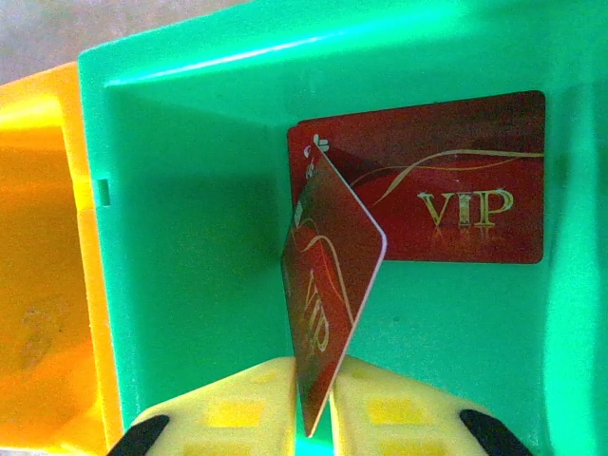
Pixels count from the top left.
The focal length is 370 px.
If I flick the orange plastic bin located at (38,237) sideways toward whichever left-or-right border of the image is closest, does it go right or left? left
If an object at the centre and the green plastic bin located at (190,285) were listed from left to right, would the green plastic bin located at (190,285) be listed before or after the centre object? before
